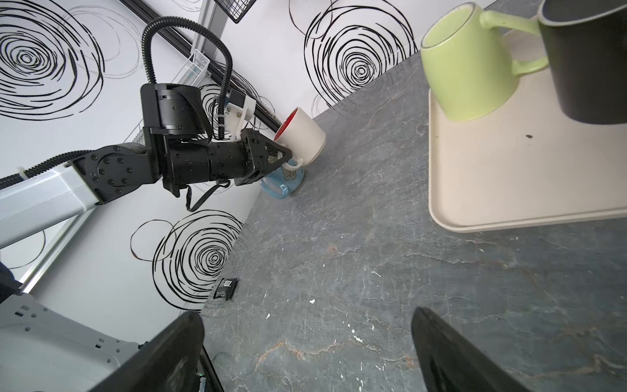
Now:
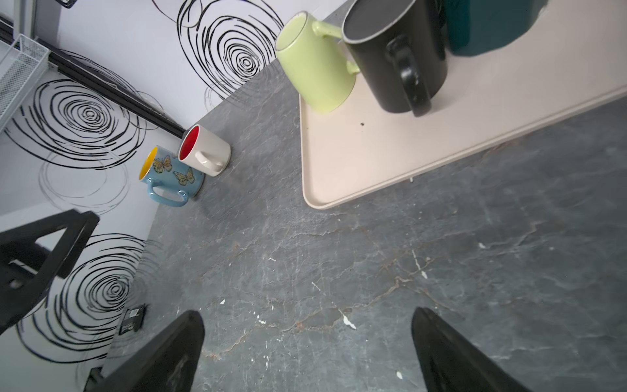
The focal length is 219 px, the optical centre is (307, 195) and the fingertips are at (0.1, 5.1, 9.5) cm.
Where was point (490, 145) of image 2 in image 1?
out of view
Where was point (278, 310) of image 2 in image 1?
[379, 333]
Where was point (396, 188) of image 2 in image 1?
[598, 227]
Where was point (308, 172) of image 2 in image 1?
[436, 185]
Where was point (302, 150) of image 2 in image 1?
[430, 159]
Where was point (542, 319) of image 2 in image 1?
out of view
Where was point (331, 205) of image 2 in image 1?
[471, 230]
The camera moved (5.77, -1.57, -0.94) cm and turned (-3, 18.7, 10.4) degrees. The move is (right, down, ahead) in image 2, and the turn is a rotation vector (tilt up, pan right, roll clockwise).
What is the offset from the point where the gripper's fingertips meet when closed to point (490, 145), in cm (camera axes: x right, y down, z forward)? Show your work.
Same point in image 1: out of view, so can't triangulate
Depth ≈ 18.5 cm
Right of the camera ≈ 15.5 cm
Down from the camera ≈ -3.9 cm
From the fingertips = (right, down, depth) - fingertips = (15.5, -3.9, 18.5) - (0.1, 5.1, 9.5) = (15.4, -9.0, 9.0) cm
Would the fingertips close on that exact spot? no
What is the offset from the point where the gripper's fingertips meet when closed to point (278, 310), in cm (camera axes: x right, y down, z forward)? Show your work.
Same point in image 1: (379, 333)
Lens distortion: small
With the camera's turn undone = (379, 333) rotated by (3, -18.7, -10.4) degrees = (325, 302)
Disparity in x = 325 - 278 = 47 px
Pixels from centre = 325 - 307 = 18 px
Depth = (focal length × move right - pixels from centre × move ahead) / disparity = (219 × 5.77 - 18 × (-0.94)) / 47 = (1263.63 - (-16.92)) / 47 = 1280.55 / 47 = 27.2 cm
Right of the camera ≈ -3.6 cm
Down from the camera ≈ 13.4 cm
From the fingertips = (right, down, depth) - fingertips = (-3.6, 13.4, 27.2) - (0.1, 5.1, 9.5) = (-3.7, 8.3, 17.7) cm
Would the fingertips close on that exact spot? no
